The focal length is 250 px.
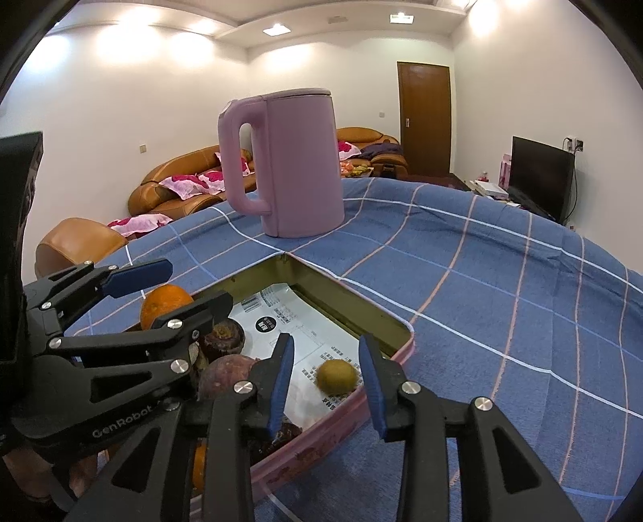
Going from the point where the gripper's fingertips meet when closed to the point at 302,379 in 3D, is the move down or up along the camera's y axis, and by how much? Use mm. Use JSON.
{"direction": "down", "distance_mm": 37}

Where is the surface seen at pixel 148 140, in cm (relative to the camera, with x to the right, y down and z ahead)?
(-193.3, -149.7, 188.6)

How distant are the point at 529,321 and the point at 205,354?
0.291 m

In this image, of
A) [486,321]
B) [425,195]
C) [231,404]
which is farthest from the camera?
[425,195]

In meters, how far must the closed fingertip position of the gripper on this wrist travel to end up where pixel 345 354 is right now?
0.057

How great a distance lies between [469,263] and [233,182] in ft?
1.009

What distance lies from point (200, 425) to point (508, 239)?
13.40 inches

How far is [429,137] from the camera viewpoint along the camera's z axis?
3.353m

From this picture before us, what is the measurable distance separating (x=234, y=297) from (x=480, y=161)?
3.313 m

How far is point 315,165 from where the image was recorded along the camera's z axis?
31.3 cm

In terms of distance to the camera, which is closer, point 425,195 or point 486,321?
point 486,321

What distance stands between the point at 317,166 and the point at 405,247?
0.527 feet

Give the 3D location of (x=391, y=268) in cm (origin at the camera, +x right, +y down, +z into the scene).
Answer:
(7.5, -0.9, 27.1)

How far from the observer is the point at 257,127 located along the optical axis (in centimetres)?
27.0

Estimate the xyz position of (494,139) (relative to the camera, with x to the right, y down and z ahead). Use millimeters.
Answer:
(1846, -1491, 1902)

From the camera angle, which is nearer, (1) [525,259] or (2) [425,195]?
(1) [525,259]

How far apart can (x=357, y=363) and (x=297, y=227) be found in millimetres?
233

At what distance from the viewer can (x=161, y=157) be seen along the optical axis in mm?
2126

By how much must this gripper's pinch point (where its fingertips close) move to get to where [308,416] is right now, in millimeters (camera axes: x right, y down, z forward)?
(-12, 54, 12)

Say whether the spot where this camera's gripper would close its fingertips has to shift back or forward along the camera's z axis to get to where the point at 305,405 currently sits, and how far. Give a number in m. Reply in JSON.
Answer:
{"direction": "forward", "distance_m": 0.019}

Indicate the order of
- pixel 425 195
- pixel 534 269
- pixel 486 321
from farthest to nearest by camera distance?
1. pixel 425 195
2. pixel 534 269
3. pixel 486 321

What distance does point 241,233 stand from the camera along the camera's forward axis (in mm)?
378

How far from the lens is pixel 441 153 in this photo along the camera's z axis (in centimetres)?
345.9

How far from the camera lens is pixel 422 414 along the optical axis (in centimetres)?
6.1

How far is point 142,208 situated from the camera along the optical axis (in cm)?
175.3

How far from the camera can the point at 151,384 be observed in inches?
2.46

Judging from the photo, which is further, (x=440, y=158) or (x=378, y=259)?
(x=440, y=158)
